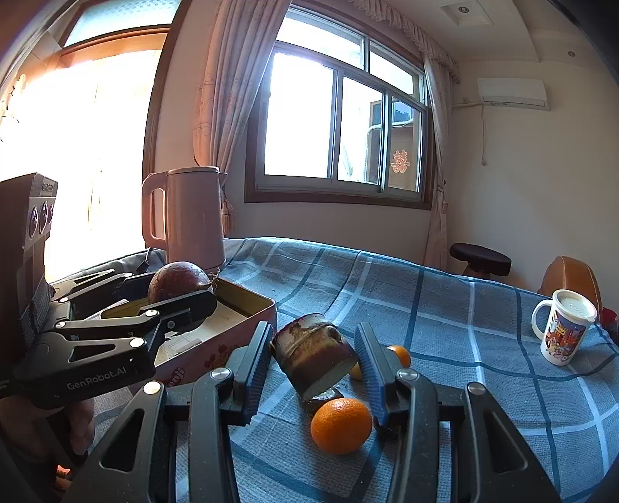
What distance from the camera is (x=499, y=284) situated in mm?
345

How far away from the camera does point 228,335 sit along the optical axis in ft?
0.74

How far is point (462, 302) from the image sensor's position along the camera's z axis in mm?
349

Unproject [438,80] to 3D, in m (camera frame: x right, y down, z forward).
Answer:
(1.213, -1.791, 1.514)

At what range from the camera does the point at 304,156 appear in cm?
140.7

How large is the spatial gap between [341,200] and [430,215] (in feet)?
3.93

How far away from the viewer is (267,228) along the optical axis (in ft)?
4.33

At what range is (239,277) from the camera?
455 millimetres

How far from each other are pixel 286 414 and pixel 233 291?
0.21 metres

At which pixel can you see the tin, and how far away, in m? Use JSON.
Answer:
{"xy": [247, 305], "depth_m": 0.325}

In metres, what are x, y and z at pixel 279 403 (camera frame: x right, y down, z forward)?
(-0.030, 0.126, 0.193)

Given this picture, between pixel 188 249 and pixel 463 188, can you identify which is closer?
pixel 188 249

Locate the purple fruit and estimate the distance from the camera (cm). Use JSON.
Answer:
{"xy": [178, 274], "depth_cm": 14.1}

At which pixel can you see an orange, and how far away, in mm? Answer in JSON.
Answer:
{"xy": [341, 425], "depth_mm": 137}

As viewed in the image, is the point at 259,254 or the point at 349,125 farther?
the point at 349,125

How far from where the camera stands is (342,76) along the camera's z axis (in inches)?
50.51

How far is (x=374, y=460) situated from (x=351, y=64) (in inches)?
78.82

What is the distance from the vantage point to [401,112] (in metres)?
1.74

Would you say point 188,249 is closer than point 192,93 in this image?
Yes

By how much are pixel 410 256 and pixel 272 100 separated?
1.82 metres
